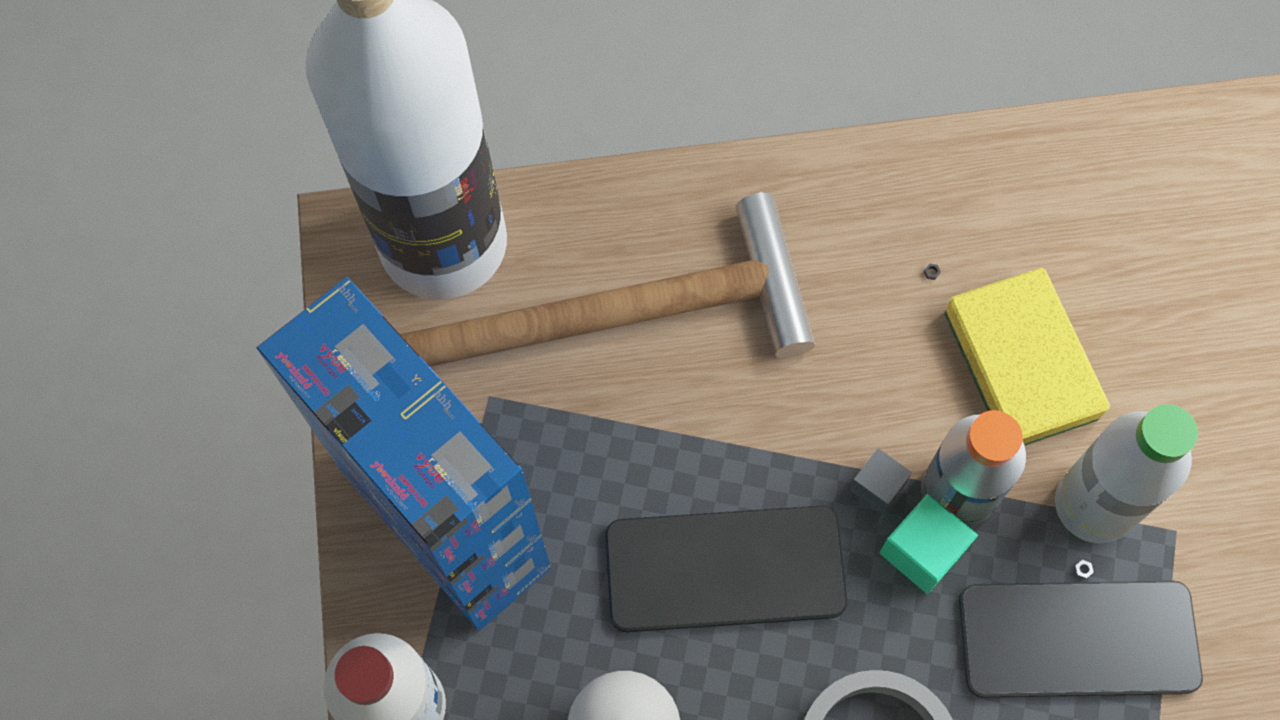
What is the depth value of the box at (411, 450)? A rough figure will do. Tell me briefly.
Answer:
Roughly 77cm.
distance camera the block at (927, 543)
A rough figure will do. Tell me briefly.
Answer:
The block at (927, 543) sits about 94cm away.
Let me check the distance from the block at (927, 543) to the bottle at (1127, 473). A rough figure will do. Tell me briefly.
Answer:
Roughly 13cm.
Using depth, how far is the hammer at (648, 301) from the box at (411, 450)? A rough figure will do. Tell me briefly.
Answer:
approx 28cm
Judging by depth only, is the hammer at (648, 301) nearer to the viewer than the bottle at (1127, 473)?
Answer:
No
If I'm looking through this camera, how far away is the point at (910, 260)? A rough figure will do. Tell me briefly.
Answer:
Looks like 105cm.
When you look at this photo, can you tell me which of the two, the point at (1247, 644) or the point at (332, 178), is positioned farther away from the camera that took it? Tell me briefly.
Answer:
The point at (332, 178) is the more distant one.
Need depth of the point at (377, 491) from the camera. A rough figure will do. Tell me briefly.
Answer:
Its depth is about 79cm.
